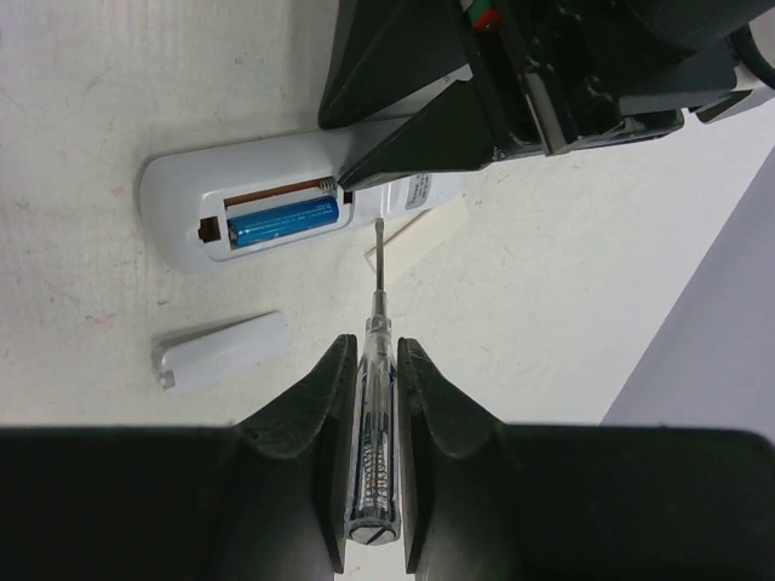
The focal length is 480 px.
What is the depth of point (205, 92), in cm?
16.2
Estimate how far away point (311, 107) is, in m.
0.186
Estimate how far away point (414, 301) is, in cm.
28.5
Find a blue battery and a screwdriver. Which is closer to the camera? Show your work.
Blue battery: pixel (283, 220), depth ≈ 18.3 cm
Screwdriver: pixel (372, 517), depth ≈ 9.6 cm
Depths: 9.6 < 18.3
Closer: screwdriver
